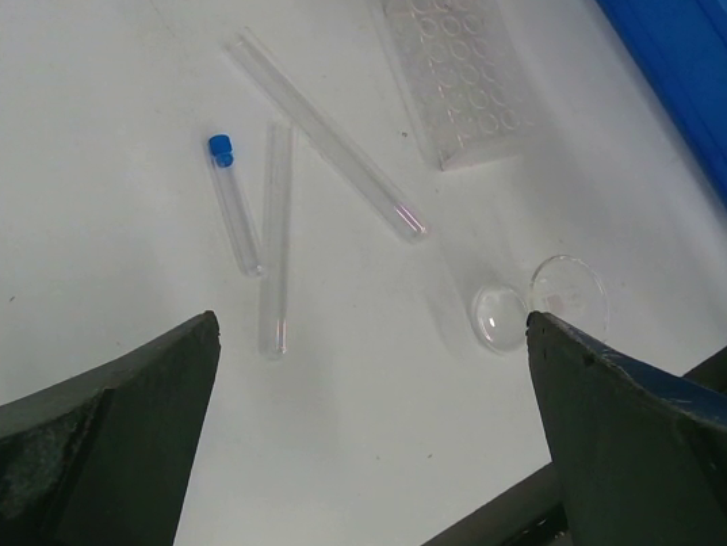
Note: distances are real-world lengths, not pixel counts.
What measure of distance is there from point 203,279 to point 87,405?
22.4 centimetres

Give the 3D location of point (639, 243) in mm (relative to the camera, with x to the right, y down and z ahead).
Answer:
(226, -24, 425)

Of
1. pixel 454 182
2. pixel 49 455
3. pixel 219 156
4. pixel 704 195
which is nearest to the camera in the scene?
pixel 49 455

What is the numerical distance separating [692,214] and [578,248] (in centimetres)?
13.7

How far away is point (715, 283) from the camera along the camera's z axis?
1.461ft

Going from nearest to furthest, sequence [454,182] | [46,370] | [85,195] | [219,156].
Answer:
[46,370] → [85,195] → [219,156] → [454,182]

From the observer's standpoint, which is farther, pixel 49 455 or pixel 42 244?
pixel 42 244

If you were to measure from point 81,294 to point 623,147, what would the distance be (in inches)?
16.60

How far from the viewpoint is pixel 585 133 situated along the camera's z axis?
1.411 ft

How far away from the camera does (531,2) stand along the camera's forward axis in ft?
1.45

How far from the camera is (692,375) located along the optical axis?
16.47 inches

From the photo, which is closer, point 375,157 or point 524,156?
point 375,157

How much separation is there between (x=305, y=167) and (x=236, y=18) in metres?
0.11

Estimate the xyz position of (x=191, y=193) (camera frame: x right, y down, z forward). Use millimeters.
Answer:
(-101, -47, 313)

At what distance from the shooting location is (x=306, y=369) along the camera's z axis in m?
0.31

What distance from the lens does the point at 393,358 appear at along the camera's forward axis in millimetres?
334

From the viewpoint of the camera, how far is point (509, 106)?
1.342 ft

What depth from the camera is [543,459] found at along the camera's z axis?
0.36 m

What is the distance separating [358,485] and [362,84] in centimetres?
26.3

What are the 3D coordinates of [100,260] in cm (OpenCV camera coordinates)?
(-14.2, -0.7, 28.9)

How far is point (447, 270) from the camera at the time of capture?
36.0cm

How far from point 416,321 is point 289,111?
0.16 m

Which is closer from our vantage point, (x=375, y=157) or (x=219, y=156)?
(x=219, y=156)
